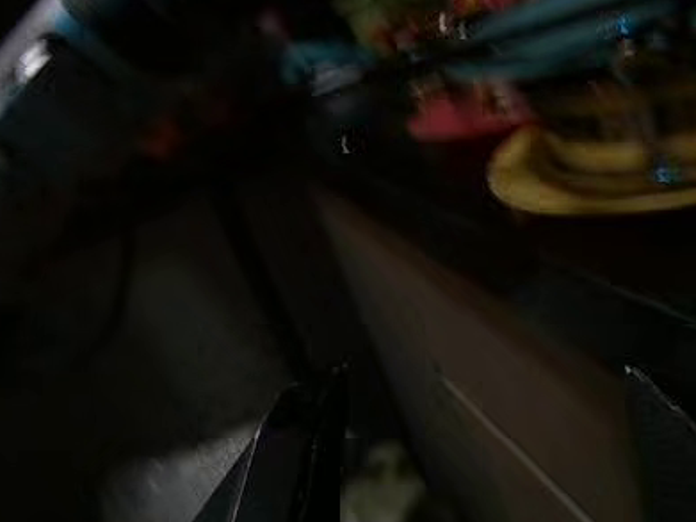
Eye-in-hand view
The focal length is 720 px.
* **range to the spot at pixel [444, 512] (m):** 0.921
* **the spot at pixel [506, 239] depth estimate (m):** 0.311
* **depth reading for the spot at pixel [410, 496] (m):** 0.882
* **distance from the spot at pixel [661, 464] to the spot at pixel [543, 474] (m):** 0.464
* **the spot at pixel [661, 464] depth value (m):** 0.089
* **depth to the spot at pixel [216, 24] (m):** 0.266
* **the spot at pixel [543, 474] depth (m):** 0.521
